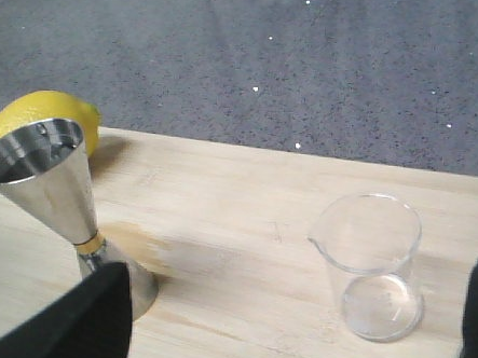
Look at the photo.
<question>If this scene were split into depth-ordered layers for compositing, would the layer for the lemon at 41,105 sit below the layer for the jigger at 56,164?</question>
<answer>yes</answer>
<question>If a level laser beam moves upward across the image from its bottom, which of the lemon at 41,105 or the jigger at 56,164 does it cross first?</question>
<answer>the jigger</answer>
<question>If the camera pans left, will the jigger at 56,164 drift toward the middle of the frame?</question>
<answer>yes</answer>
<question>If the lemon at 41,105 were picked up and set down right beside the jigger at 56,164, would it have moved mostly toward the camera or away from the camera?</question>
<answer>toward the camera</answer>
